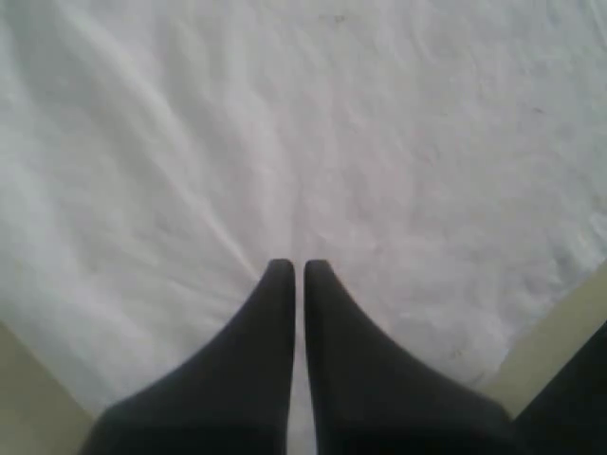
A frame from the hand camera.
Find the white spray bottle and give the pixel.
Not visible.

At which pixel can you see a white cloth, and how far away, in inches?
(379, 142), 9.4 in

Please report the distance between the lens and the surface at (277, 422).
2.8 in.

